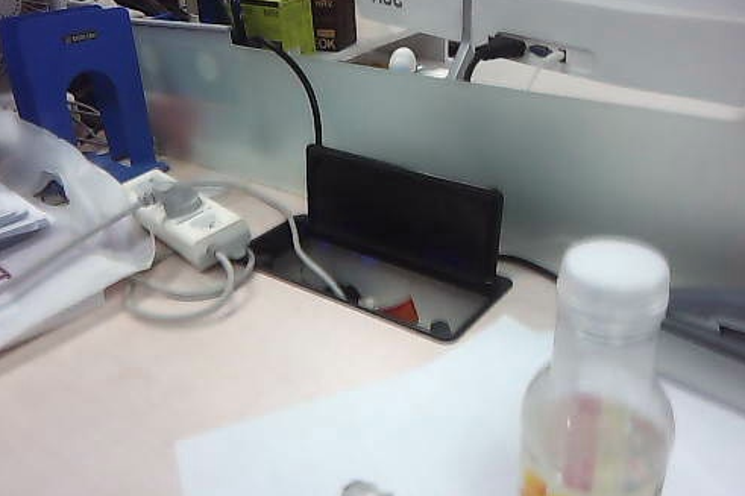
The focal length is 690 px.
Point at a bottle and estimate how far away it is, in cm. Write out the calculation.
Position in the image: (595, 439)
Opposite edges: (522, 426), (672, 436)
Size in the image = √((672 − 522)² + (436 − 426)²) = 150 px
True size ≈ 6.0 cm
Depth = focal length × true size ÷ size in the image = 690 × 6.0 ÷ 150 = 27.6 cm
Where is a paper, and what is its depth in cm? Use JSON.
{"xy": [431, 433], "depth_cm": 46.7}
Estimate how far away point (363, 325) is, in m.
0.578
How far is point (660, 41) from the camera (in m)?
0.628
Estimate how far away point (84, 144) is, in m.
0.928
